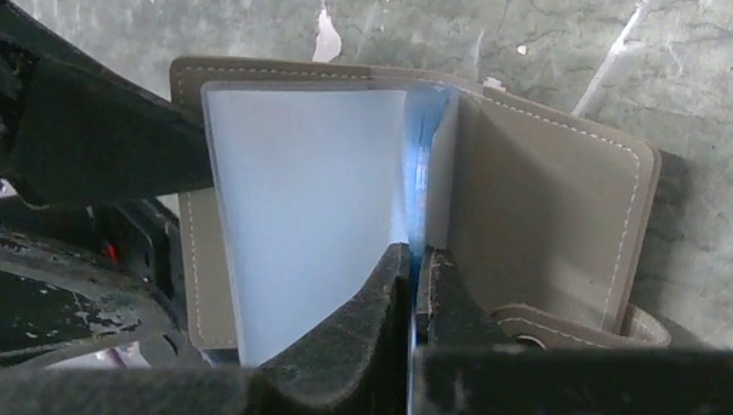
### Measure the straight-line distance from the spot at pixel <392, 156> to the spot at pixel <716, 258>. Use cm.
8.4 cm

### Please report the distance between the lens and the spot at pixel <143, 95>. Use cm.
17.4 cm

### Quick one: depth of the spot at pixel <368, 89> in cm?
18.2 cm

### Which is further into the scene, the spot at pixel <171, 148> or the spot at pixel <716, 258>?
the spot at pixel <171, 148>

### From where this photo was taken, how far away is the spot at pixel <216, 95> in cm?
16.9 cm

